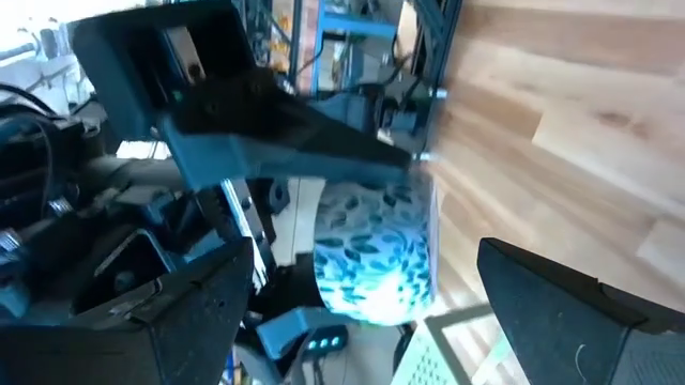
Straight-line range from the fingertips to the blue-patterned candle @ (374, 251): 2 millimetres.
